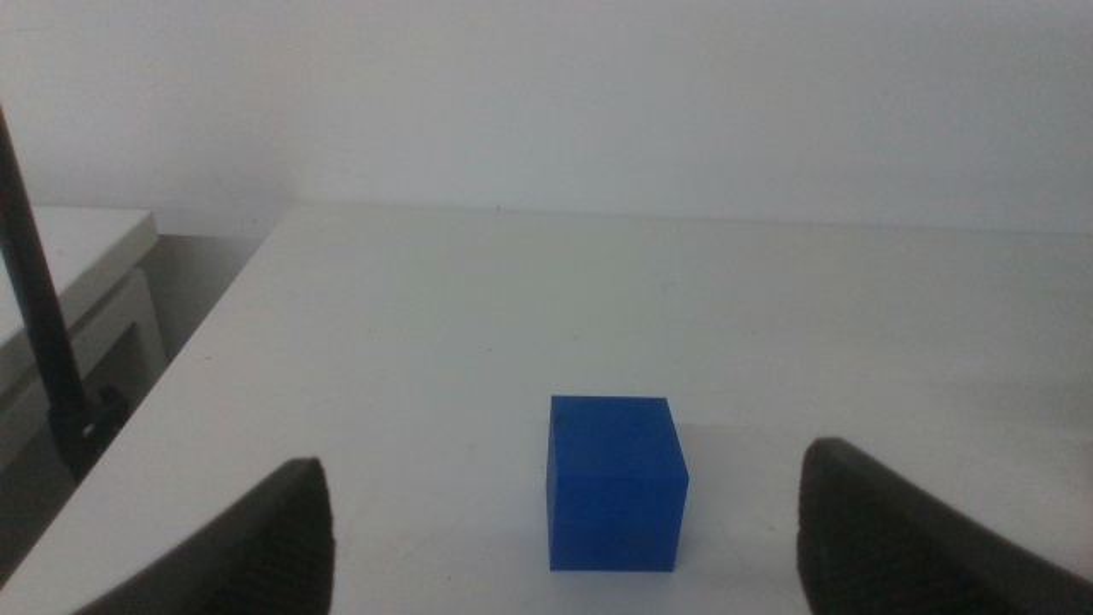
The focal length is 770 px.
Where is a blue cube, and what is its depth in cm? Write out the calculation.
Pixel: (617, 468)
Edge pixels: (617, 398), (617, 569)
Apparent size = 569 - 398 = 171 px
Physical size ≈ 6.8 cm
Depth = focal length · physical size / apparent size = 770 · 6.8 / 171 = 30.6 cm
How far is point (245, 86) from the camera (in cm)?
60.1
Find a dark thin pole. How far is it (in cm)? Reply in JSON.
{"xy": [24, 255], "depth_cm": 41.6}
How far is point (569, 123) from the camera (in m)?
0.61
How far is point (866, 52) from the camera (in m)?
0.57
